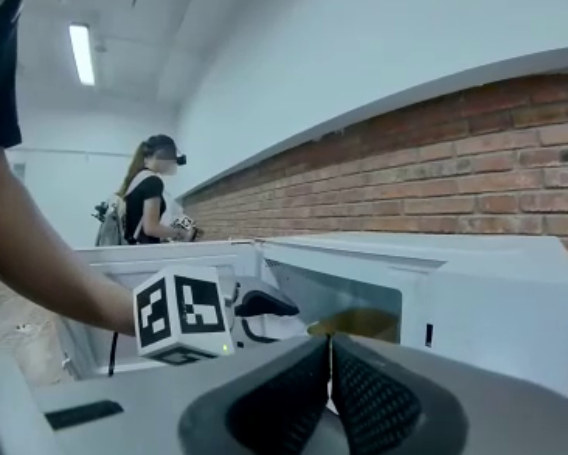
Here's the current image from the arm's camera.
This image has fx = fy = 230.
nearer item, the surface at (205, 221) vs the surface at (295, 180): The surface at (295, 180)
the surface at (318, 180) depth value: 1059mm
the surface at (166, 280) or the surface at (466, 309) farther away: The surface at (166, 280)
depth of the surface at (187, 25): 1975mm
